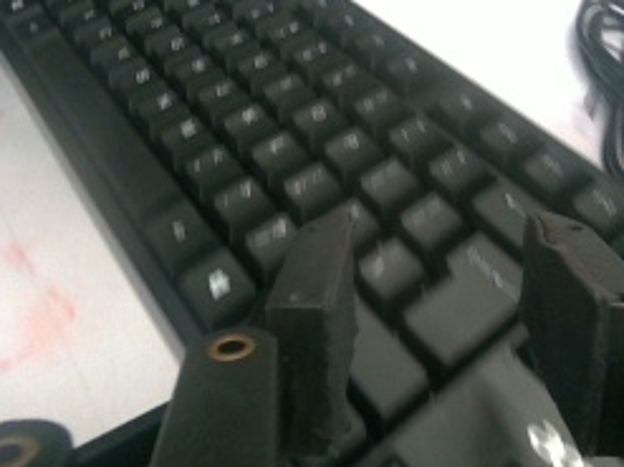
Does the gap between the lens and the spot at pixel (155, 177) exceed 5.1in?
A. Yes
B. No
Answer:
A. Yes
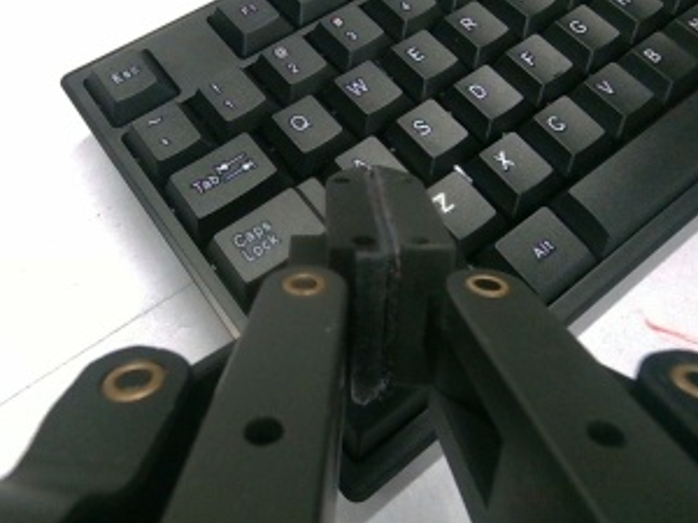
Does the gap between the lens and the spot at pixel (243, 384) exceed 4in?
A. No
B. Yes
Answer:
A. No
